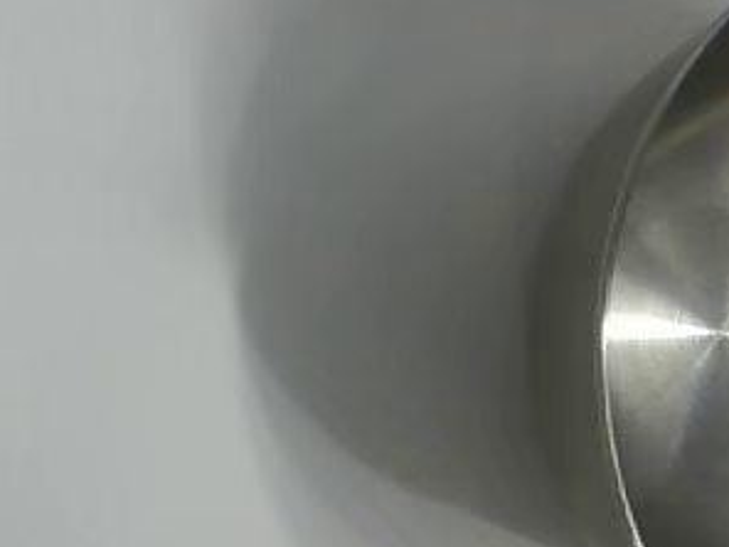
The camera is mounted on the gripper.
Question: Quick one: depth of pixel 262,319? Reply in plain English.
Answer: Measured from the camera, pixel 262,319 is 14.2 inches away.

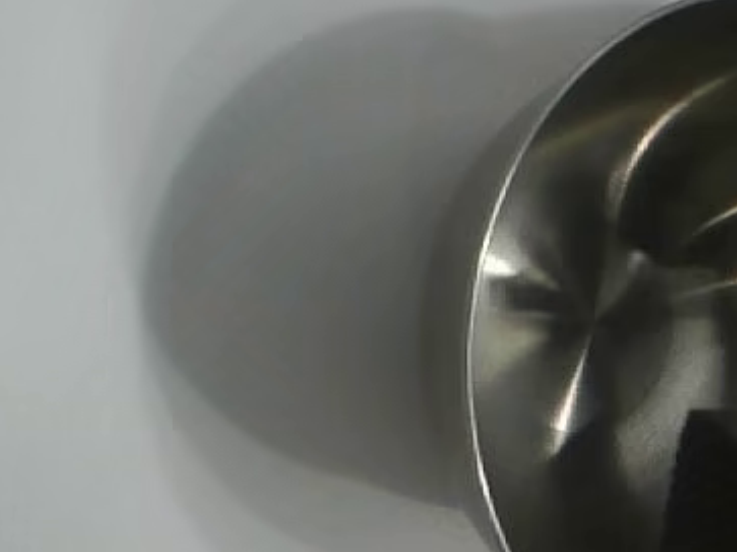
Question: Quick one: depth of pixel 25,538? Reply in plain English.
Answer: Measured from the camera, pixel 25,538 is 12.9 inches away.

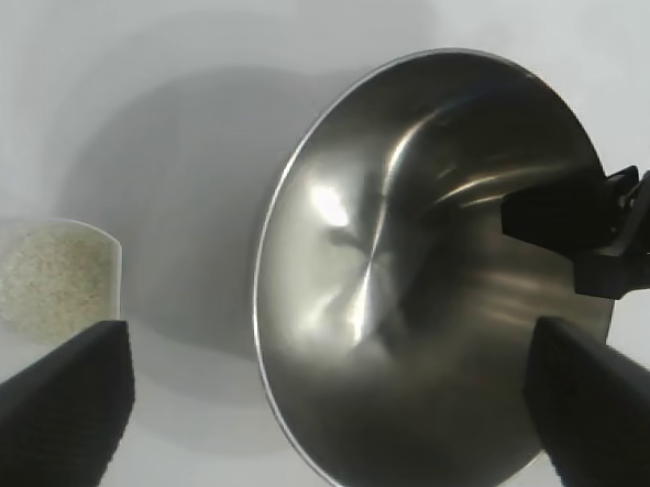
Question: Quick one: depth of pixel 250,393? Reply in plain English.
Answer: Measured from the camera, pixel 250,393 is 13.7 inches away.

